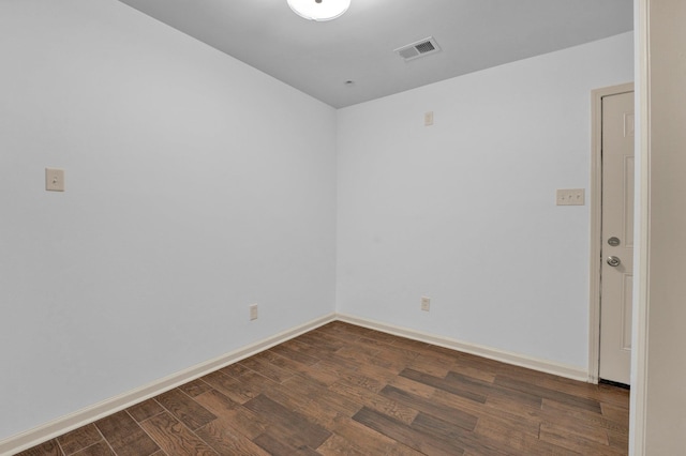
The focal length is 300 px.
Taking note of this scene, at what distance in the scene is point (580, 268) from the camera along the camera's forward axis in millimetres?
2229

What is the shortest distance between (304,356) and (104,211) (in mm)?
1785

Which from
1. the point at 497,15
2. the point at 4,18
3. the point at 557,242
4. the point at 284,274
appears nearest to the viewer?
the point at 4,18

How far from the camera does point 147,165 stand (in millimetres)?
1969

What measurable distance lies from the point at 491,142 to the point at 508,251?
918 mm

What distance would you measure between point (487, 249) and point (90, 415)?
2933 mm

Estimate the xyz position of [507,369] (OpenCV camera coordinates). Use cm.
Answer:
(128, 111, 237)

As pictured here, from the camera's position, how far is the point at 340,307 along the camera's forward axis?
354 cm

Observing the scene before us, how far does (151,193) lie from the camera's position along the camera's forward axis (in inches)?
78.5

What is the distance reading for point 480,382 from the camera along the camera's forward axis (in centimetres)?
217

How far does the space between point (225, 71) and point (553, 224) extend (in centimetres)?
280

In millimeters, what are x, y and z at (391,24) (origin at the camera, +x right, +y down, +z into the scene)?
(317, -1329, 1979)

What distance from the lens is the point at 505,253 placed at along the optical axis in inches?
99.3

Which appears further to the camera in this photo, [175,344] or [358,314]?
[358,314]

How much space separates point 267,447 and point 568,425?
65.5 inches

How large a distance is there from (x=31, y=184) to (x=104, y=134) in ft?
1.47

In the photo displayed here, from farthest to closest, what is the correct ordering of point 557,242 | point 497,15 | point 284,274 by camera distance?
point 284,274, point 557,242, point 497,15

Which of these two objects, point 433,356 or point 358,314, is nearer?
point 433,356

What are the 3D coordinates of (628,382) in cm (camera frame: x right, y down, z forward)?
(194, 105, 207)

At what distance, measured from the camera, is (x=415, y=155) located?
9.73 feet

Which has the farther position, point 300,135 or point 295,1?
point 300,135

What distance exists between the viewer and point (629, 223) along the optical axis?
6.75 ft

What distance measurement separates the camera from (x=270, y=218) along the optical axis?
9.14 feet
